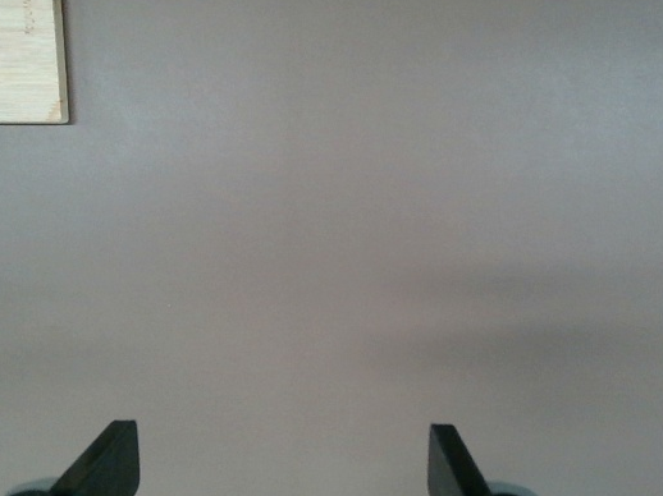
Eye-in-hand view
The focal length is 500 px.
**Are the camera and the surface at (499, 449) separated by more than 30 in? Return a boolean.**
false

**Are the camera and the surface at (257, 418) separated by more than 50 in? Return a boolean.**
false

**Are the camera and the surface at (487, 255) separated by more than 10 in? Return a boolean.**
true

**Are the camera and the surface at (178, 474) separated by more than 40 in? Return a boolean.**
false

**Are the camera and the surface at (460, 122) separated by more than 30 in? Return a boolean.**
false

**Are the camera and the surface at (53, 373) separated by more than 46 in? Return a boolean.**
false

